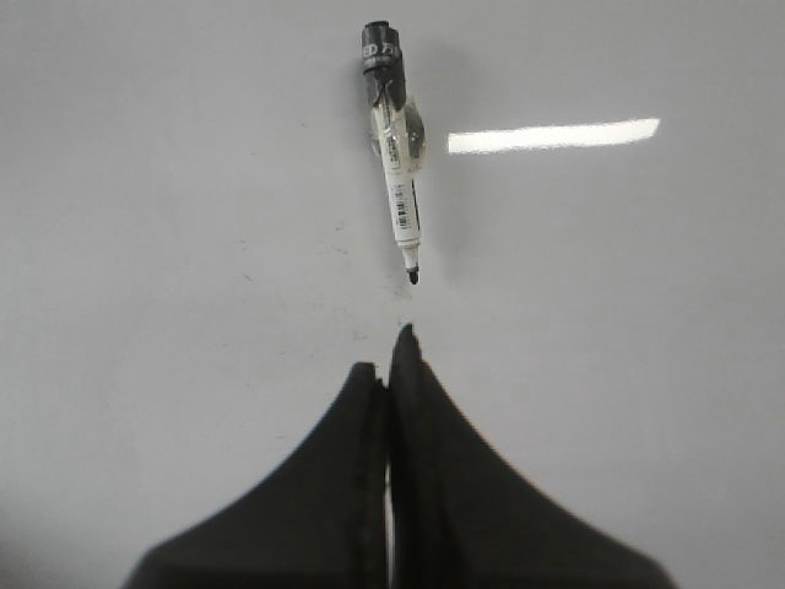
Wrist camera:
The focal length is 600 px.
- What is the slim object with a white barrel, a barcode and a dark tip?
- A marker
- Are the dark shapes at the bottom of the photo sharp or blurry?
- Blurry
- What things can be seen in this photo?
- A marker with clear tape or plastic on it, a pale glossy surface with a bright reflection, and dark gripper fingers.
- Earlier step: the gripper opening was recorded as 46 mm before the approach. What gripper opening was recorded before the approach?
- 46 mm
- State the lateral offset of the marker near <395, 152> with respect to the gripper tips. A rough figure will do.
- 4mm right.
